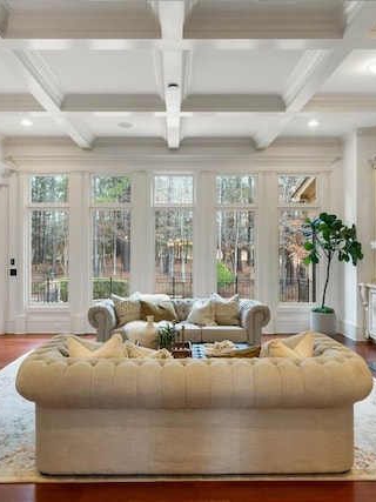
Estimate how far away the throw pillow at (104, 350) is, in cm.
279.1
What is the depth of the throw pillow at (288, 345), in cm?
286.1
